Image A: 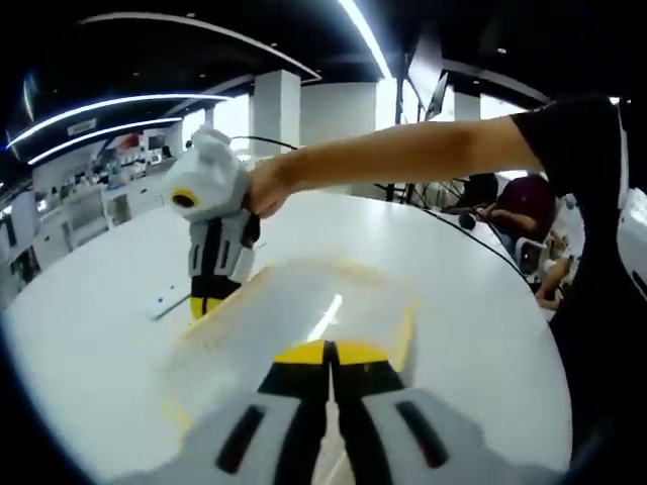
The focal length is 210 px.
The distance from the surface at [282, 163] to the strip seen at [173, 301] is 0.26 meters.
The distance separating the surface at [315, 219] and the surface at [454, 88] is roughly 5.48 meters.
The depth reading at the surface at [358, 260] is 0.39 meters.
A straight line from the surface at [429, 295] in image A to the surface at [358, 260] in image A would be 0.15 meters long.
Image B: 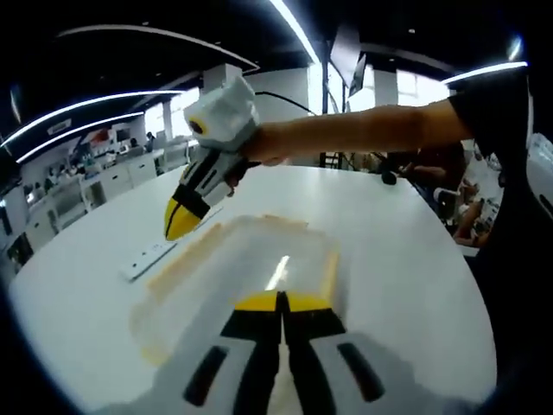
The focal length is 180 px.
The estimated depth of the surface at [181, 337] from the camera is 0.15 meters.
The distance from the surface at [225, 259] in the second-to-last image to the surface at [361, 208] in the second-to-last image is 0.55 meters.
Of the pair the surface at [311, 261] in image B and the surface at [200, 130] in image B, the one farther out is the surface at [311, 261] in image B.
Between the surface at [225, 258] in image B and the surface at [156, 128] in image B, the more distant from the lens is the surface at [156, 128] in image B.
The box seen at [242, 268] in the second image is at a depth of 0.26 meters.
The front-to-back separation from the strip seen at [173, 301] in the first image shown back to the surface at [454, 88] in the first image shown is 3.11 meters.
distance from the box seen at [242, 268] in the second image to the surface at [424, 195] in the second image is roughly 1.23 meters
